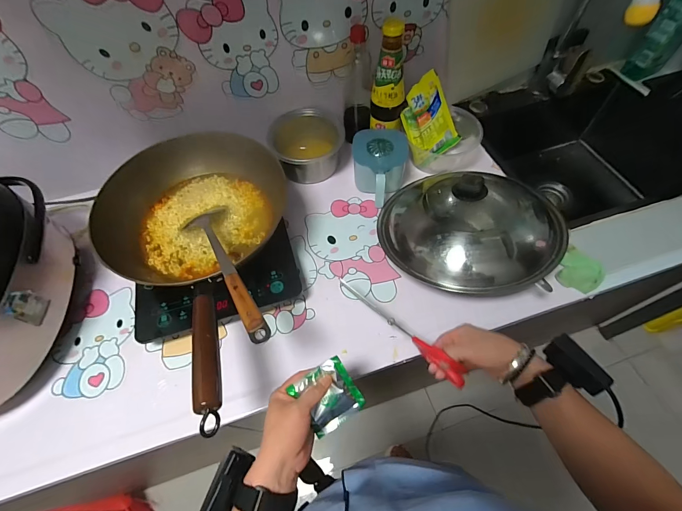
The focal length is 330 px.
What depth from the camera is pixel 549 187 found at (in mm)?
927

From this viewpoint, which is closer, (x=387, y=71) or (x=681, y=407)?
(x=387, y=71)

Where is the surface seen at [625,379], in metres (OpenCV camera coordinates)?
(1.112, 0.483, 1.274)

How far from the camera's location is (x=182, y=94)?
0.63 m

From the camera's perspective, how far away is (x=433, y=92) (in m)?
0.69

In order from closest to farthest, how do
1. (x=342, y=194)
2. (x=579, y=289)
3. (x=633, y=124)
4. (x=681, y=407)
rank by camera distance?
(x=579, y=289), (x=342, y=194), (x=633, y=124), (x=681, y=407)

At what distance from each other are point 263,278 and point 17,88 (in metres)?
0.52

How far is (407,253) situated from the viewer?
0.60 m

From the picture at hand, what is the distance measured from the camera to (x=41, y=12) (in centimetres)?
48.2

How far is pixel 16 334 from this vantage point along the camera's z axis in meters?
0.47

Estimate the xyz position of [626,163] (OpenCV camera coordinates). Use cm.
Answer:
(76.6, -24.8, 87.4)

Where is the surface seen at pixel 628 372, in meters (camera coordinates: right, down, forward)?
(1.116, 0.453, 1.265)

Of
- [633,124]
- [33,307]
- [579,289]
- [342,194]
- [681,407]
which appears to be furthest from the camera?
[681,407]

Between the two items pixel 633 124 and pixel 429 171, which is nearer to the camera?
pixel 429 171

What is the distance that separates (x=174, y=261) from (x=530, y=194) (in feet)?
2.17

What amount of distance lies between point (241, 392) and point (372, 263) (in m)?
0.32

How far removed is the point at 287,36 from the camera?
2.000ft

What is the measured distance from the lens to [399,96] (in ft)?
2.10

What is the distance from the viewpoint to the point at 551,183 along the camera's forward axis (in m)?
0.92

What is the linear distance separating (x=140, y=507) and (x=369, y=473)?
1117 mm

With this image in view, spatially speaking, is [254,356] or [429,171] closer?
[254,356]

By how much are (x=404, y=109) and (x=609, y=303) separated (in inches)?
45.06

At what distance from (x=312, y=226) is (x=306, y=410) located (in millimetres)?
384
